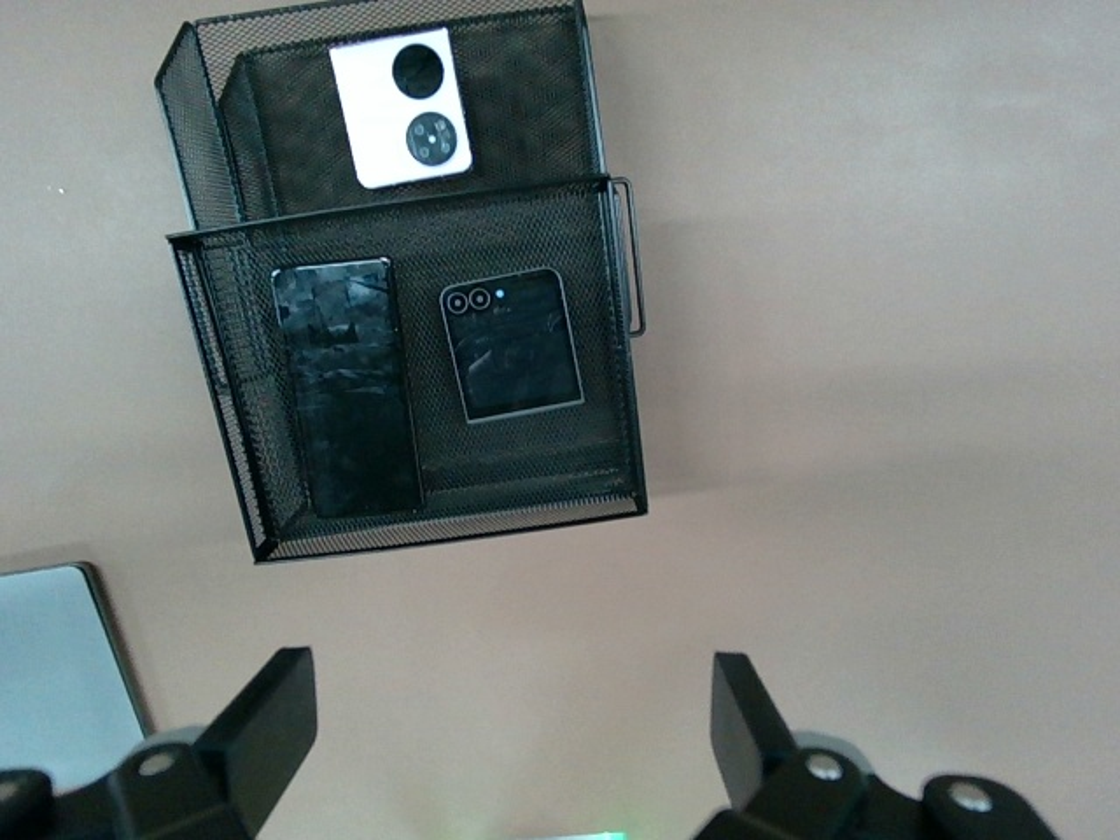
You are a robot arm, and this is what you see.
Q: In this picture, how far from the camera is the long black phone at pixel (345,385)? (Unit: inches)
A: ~15.9 in
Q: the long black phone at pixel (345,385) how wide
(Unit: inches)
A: ~2.7 in
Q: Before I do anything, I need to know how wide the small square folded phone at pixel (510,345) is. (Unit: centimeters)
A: ~7.1 cm
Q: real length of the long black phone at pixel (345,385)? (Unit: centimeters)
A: ~15.1 cm
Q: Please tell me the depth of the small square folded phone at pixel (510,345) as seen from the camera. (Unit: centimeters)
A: ~39.7 cm
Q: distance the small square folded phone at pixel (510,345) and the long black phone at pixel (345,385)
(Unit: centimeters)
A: ~10.2 cm
